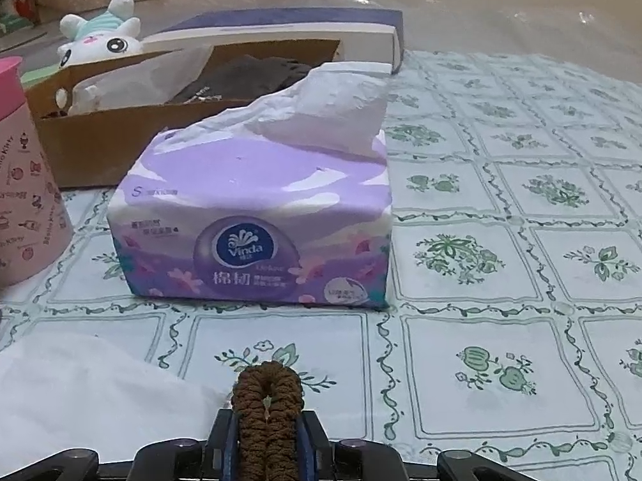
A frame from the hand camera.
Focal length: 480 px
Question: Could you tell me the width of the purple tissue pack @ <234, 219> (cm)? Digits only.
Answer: 8.1

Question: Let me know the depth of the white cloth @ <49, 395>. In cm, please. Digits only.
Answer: 18.9

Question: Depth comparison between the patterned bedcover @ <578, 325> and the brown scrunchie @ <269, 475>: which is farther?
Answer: patterned bedcover

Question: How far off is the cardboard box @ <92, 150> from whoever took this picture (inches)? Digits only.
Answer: 13.4

